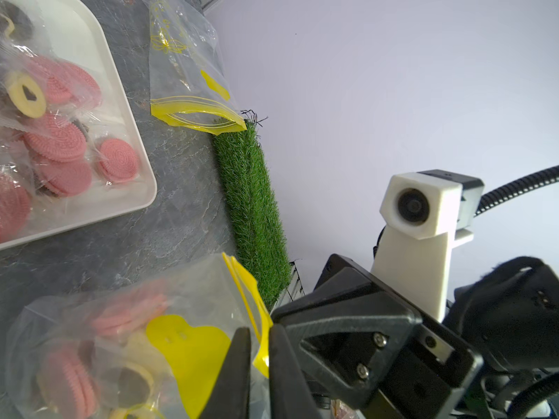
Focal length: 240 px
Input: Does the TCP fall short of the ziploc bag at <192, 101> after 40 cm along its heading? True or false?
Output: false
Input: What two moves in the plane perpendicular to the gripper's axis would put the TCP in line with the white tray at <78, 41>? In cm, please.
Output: left 19.2 cm, up 12.3 cm
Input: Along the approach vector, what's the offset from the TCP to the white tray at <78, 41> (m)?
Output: 0.243 m
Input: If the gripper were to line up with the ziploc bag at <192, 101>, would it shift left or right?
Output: left
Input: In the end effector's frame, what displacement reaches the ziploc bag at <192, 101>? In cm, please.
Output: left 9.2 cm, up 6.1 cm, forward 31.9 cm
